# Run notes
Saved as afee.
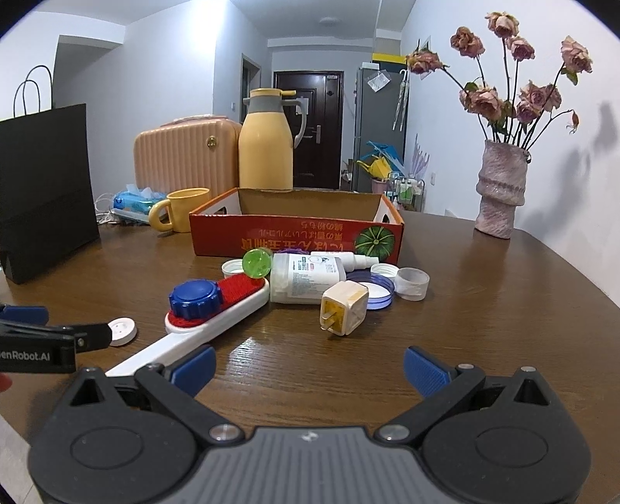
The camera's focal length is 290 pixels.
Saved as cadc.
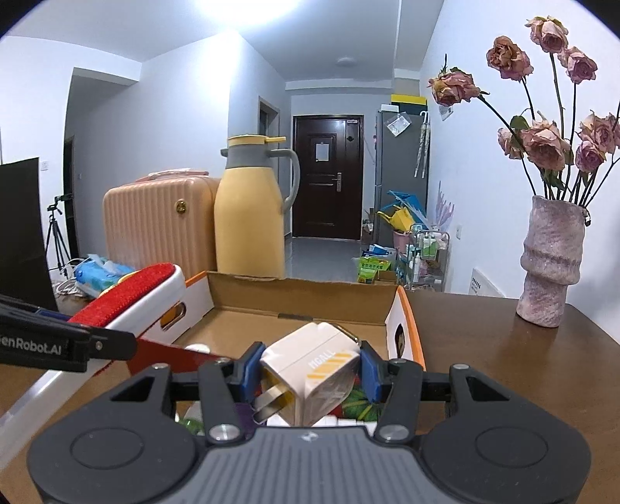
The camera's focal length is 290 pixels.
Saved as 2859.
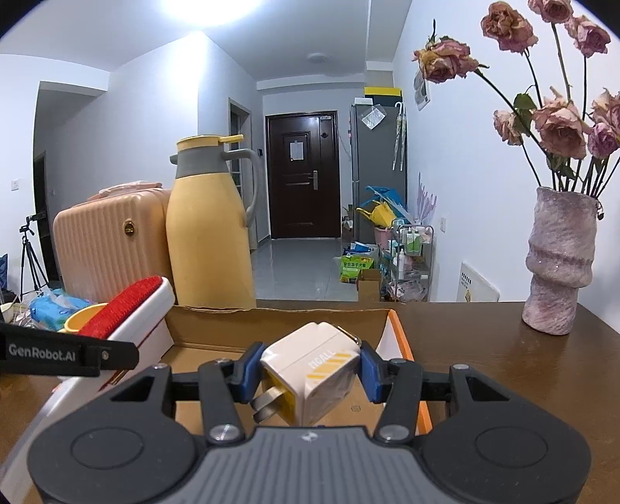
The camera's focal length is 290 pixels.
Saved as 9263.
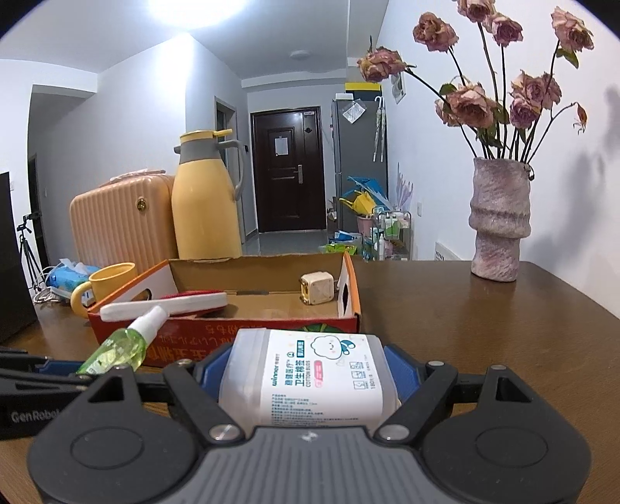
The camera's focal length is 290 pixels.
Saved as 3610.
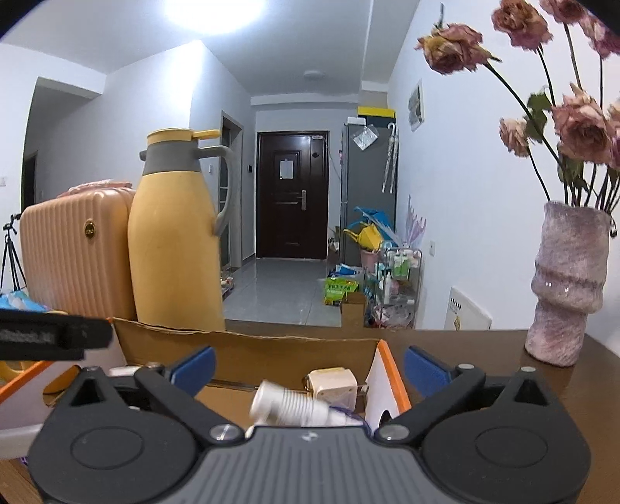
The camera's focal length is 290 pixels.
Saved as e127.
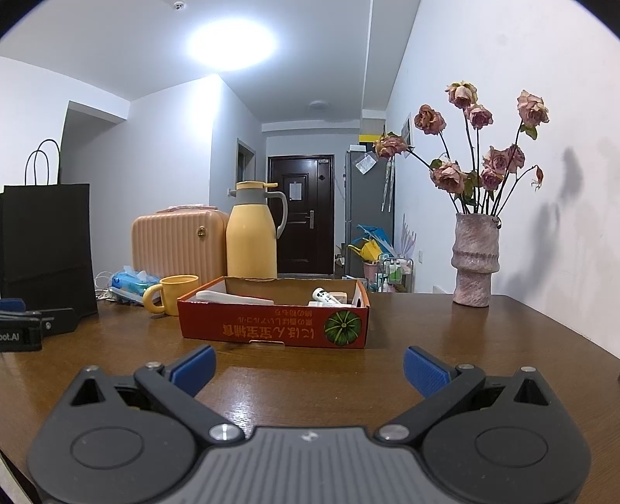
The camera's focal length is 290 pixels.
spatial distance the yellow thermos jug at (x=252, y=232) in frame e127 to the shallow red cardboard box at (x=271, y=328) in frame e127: 13.6 in.
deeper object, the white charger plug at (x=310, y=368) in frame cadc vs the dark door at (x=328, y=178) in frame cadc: The dark door.
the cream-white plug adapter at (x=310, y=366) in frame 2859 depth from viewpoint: 4.5 in.
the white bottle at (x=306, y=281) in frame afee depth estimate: 12.1 in.
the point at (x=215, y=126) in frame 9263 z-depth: 121.2 in.
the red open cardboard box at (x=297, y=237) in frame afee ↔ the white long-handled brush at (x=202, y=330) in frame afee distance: 8.4 in.
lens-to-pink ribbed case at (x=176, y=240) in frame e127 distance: 28.8 in.
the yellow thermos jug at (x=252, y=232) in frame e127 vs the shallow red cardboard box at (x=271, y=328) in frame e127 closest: The shallow red cardboard box.
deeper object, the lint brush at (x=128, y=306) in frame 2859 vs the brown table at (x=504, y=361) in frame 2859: The brown table.
